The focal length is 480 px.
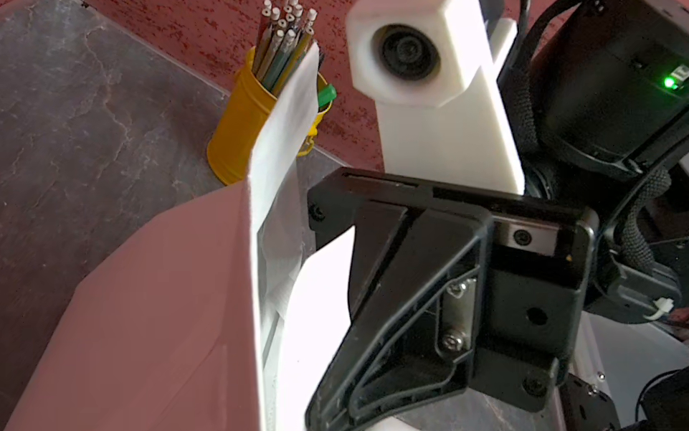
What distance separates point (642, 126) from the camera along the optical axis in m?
0.221

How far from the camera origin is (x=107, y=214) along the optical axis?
1.304ft

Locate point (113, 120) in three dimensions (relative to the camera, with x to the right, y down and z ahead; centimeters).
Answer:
(-24.1, -9.3, 46.8)

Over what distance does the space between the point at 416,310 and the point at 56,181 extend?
363 mm

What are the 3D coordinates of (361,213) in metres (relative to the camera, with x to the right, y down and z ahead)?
(0.005, -0.001, 0.184)

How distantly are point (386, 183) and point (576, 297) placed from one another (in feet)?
0.240

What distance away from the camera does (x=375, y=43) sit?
0.147 metres

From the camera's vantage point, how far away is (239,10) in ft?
2.030

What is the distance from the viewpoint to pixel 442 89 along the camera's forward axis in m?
0.149

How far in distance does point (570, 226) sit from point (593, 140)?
0.067 meters

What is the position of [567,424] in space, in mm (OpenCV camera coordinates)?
(229, 208, 567)

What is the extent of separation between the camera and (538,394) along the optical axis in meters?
0.186

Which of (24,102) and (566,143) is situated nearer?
(566,143)

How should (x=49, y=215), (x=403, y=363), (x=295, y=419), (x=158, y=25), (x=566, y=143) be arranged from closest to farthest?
1. (x=295, y=419)
2. (x=403, y=363)
3. (x=566, y=143)
4. (x=49, y=215)
5. (x=158, y=25)

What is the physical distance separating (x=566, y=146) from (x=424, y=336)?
0.105 m

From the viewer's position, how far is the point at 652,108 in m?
0.216

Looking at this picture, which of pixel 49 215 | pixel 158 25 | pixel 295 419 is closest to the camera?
pixel 295 419

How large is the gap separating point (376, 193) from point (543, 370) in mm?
81

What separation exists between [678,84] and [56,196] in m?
0.408

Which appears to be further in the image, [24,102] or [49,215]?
[24,102]

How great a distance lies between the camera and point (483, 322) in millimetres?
189

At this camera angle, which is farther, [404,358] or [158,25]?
[158,25]

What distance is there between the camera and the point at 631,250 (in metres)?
0.252
